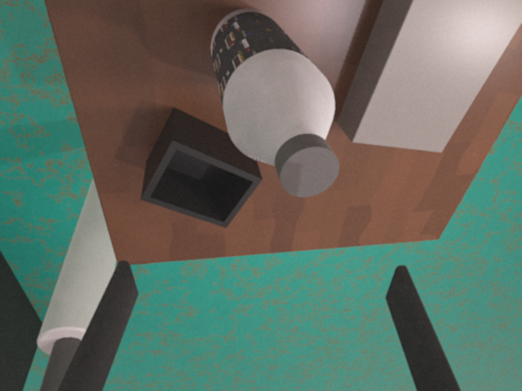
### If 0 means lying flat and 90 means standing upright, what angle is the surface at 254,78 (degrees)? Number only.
62

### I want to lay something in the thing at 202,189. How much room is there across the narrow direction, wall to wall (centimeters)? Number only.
6.0

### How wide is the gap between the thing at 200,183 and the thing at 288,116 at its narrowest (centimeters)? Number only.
5.1

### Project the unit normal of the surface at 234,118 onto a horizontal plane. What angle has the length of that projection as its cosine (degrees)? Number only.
28

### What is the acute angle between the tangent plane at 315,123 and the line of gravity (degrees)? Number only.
28

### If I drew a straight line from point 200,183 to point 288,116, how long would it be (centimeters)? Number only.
23.5

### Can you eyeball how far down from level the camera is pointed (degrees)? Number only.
50

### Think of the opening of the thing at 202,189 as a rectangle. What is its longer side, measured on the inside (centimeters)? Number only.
8.2

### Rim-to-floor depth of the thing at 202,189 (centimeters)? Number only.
6.2

